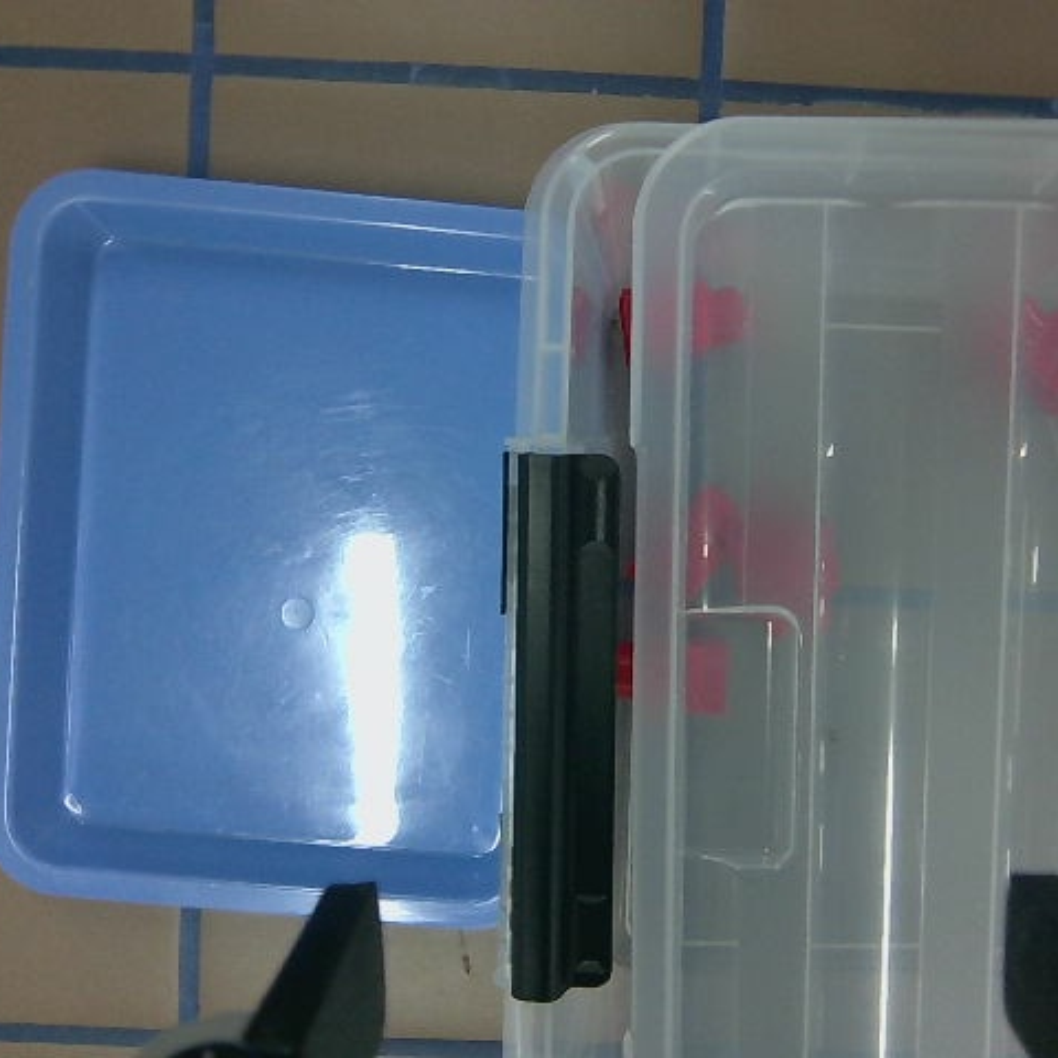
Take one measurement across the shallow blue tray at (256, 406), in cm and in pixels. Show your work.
Actual size ≈ 33.2 cm
Edges: (237, 906), (270, 188)
Size in the image = √((270 - 237)² + (906 - 188)²) = 719 px
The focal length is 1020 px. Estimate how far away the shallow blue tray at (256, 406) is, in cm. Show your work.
Distance from the camera = focal length × actual size / size in the image = 1020 × 33.2 / 719 = 47.1 cm
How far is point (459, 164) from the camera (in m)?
0.484
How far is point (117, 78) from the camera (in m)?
0.478
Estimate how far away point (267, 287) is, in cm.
48.4
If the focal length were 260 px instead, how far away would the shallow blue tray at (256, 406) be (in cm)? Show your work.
Distance from the camera = focal length × actual size / size in the image = 260 × 33.2 / 719 = 12.0 cm
